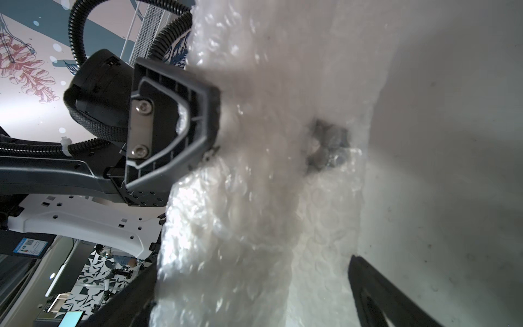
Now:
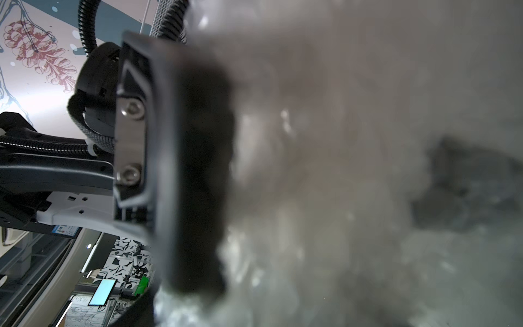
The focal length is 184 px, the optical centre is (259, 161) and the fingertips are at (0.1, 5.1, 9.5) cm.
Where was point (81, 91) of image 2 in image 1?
[76, 86]
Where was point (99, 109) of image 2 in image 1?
[89, 102]
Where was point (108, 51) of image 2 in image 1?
[104, 57]
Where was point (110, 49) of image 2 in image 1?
[106, 55]
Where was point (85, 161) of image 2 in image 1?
[60, 161]
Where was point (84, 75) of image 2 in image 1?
[81, 74]
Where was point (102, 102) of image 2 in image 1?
[93, 97]
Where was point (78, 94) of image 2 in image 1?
[72, 88]
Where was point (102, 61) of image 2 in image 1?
[98, 64]
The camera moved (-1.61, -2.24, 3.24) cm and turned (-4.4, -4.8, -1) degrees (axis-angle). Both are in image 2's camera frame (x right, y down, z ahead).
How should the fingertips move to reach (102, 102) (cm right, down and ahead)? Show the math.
In image 1: (93, 97)
Lens distortion: small, but non-square pixels can throw off triangulation
Estimated depth ~ 12.8 cm
Right of the camera ~ -11.1 cm
Down from the camera ~ -3.9 cm
From the fingertips = (right, down, depth) - fingertips = (-11.1, -3.9, 12.8) - (0.1, 5.1, 9.5) = (-11.2, -9.0, 3.3) cm
Between the fingers? no
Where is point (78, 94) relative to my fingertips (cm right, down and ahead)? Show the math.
In image 1: (72, 88)
Lens distortion: small, but non-square pixels can throw off triangulation
Estimated depth ~ 12.6 cm
Right of the camera ~ -12.5 cm
Down from the camera ~ -4.3 cm
From the fingertips = (right, down, depth) - fingertips = (-12.5, -4.3, 12.6) - (0.1, 5.1, 9.5) = (-12.6, -9.4, 3.1) cm
Between the fingers? no
